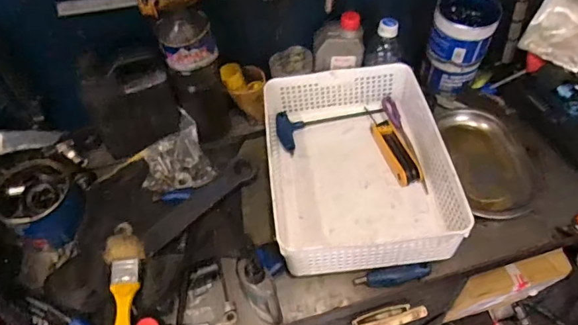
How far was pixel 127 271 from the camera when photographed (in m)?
0.601

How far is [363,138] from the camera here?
76.0 cm

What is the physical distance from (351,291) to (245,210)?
199mm

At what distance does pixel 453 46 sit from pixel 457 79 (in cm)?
10.3

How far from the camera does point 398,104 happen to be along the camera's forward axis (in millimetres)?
774

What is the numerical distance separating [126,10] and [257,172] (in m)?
0.304

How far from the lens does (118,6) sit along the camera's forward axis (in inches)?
24.44

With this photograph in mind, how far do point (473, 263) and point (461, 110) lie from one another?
0.274 meters

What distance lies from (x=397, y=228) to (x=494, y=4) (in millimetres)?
418

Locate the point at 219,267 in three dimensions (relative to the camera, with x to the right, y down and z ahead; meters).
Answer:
(-0.096, 0.146, 0.642)

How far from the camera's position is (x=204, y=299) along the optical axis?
2.043 feet

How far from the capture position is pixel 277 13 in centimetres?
71.4

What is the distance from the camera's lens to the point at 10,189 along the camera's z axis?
633mm

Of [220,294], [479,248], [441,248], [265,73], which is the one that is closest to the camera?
[441,248]

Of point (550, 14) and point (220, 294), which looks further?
point (550, 14)

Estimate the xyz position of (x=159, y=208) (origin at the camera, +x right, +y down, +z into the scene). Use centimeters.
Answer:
(-20.0, 7.1, 71.7)

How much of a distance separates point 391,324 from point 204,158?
0.396 metres

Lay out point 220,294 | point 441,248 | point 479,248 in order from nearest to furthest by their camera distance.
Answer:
point 441,248 → point 220,294 → point 479,248

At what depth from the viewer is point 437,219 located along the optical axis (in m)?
0.639

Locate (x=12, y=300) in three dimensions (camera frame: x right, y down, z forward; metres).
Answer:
(-0.367, 0.183, 0.622)

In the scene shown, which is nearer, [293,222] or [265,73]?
[293,222]

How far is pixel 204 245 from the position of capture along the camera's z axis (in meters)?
0.659

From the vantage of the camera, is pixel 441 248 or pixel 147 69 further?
pixel 147 69
